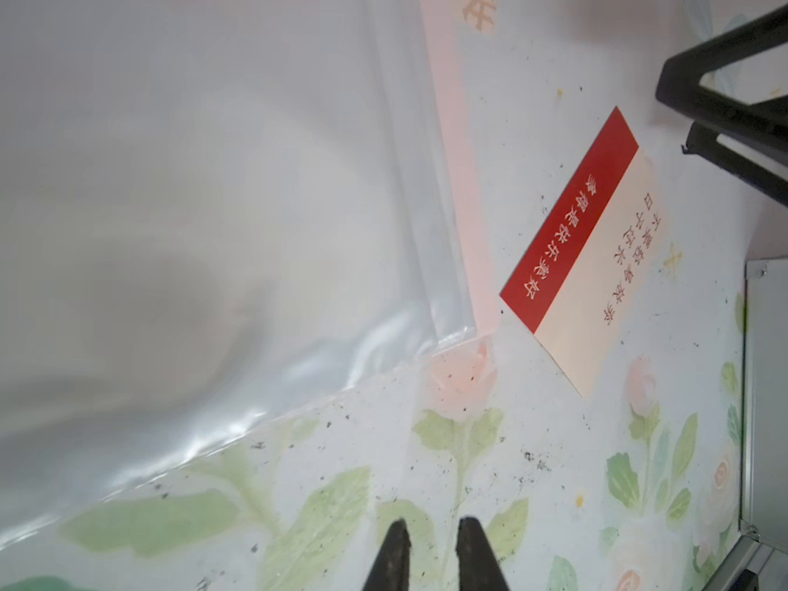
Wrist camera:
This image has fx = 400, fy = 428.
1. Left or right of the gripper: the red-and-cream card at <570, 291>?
Right.
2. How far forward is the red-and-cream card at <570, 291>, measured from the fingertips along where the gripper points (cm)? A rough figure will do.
15 centimeters.
